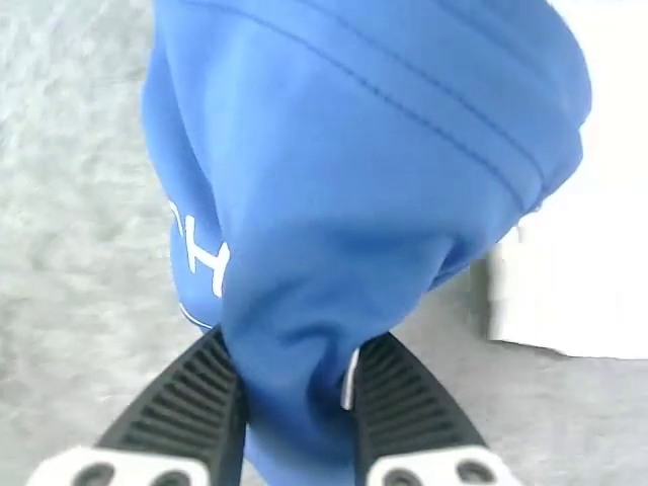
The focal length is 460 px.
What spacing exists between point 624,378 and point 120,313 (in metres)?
0.30

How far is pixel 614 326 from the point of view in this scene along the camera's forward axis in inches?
8.46

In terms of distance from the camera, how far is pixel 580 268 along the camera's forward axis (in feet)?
0.71

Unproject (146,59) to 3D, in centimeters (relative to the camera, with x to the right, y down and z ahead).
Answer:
(-10.6, -10.4, 25.9)

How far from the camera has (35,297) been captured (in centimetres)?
28.0

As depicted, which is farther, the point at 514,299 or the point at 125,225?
the point at 125,225

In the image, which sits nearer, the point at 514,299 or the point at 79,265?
the point at 514,299

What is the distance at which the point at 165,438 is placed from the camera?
8.3cm

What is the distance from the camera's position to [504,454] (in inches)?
11.06

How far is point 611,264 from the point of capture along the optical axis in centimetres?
21.8

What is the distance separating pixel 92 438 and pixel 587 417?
1.008 feet

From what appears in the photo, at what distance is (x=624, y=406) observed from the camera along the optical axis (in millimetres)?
275

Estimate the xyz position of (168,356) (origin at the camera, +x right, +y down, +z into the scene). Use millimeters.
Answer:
(-102, 70, 281)

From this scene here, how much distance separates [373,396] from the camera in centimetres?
9.6

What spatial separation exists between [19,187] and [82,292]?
0.07 meters

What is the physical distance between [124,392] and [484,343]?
0.22 m

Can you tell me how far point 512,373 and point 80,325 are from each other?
0.26 m

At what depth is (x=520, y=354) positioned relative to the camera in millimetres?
273

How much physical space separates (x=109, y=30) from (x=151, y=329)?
17.4 cm

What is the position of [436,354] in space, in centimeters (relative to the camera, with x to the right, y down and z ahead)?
(6.2, 6.7, 27.5)
